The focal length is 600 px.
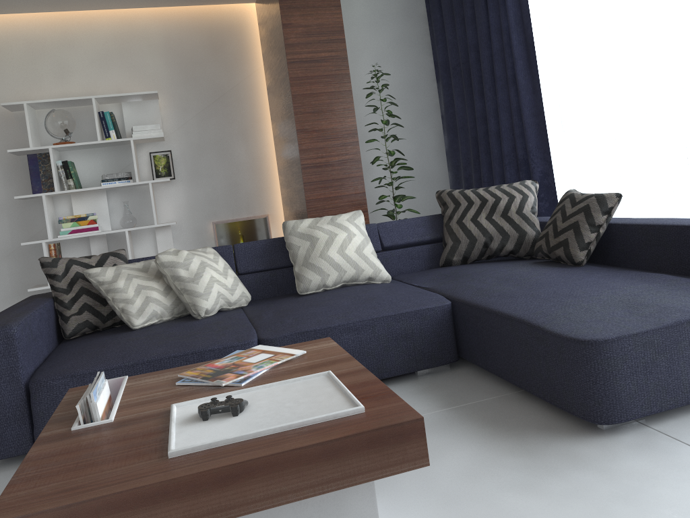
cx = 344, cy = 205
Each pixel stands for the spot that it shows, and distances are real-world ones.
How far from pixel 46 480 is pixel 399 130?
15.5ft

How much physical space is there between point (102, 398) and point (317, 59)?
3219 millimetres

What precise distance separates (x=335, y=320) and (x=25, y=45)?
3952 mm

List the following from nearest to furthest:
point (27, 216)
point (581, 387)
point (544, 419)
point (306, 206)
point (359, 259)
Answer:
1. point (581, 387)
2. point (544, 419)
3. point (359, 259)
4. point (306, 206)
5. point (27, 216)

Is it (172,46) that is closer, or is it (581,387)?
(581,387)

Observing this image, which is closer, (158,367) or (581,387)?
(581,387)

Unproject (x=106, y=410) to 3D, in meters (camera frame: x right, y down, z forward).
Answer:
(-0.61, 0.53, 1.53)

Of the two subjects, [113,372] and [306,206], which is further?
[306,206]

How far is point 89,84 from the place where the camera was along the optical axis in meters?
4.98

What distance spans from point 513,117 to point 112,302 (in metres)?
3.12

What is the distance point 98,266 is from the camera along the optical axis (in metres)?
2.87

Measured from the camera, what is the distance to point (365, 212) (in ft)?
14.4

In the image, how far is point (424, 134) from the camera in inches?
222

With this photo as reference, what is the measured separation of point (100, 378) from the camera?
5.17ft

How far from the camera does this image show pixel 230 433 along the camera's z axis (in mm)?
1236

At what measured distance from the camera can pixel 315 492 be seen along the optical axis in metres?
1.14

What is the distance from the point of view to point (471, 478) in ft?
5.27

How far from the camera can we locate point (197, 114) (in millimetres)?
5205

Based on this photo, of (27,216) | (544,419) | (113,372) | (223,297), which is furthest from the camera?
(27,216)

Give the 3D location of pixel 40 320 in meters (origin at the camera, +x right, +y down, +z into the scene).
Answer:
(-1.25, 0.47, 2.44)

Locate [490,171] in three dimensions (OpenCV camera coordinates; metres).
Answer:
(1.21, -0.28, 4.94)

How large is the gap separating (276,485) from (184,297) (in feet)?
5.69

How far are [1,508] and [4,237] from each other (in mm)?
4335
